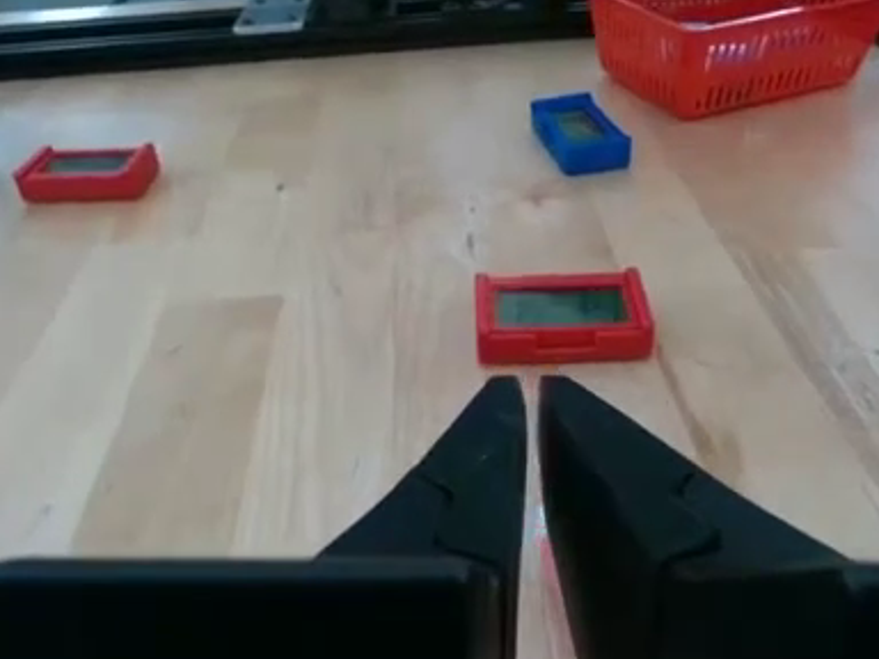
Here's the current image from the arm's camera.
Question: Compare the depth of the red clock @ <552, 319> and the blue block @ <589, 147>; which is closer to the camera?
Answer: The red clock

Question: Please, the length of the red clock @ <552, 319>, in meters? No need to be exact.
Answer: Approximately 0.06 meters

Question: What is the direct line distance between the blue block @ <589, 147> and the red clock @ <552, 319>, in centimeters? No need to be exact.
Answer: Approximately 13 centimeters

